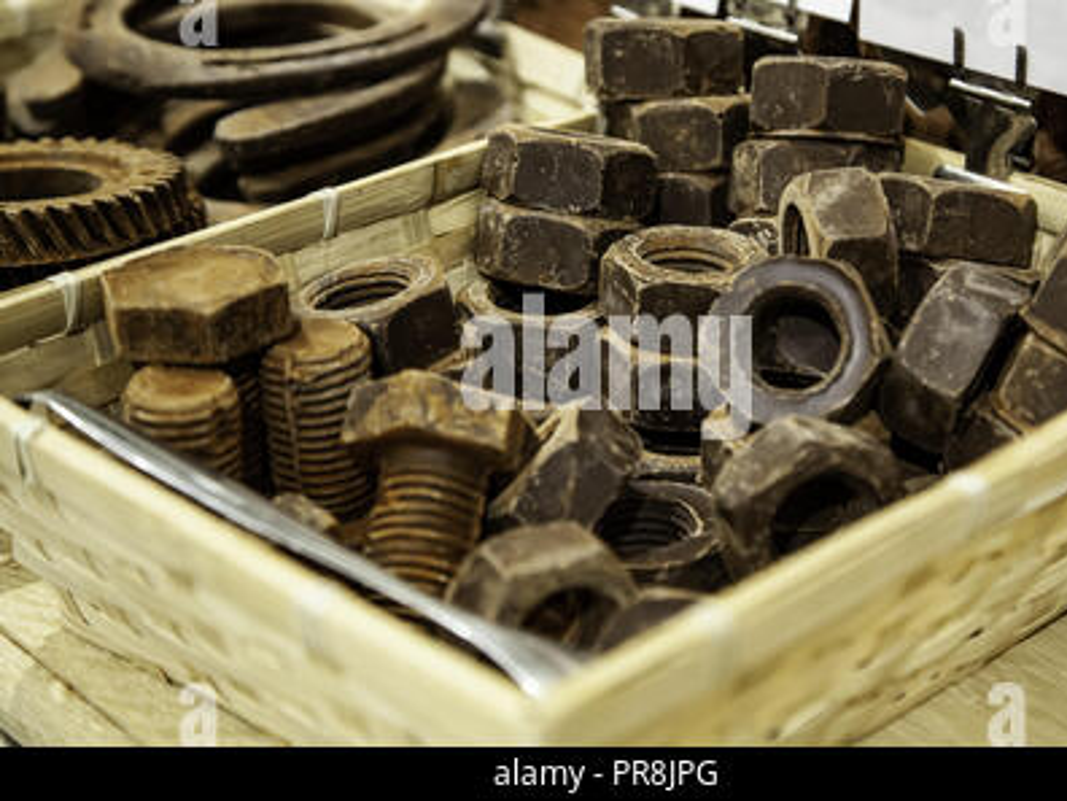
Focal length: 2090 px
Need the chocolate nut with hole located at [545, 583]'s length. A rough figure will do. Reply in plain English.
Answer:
Roughly 0.03 m.
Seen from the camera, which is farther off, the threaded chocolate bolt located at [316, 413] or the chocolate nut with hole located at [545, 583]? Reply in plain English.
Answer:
Probably the threaded chocolate bolt.
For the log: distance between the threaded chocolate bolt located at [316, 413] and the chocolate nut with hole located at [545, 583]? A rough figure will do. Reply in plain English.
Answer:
The distance is about 0.08 m.
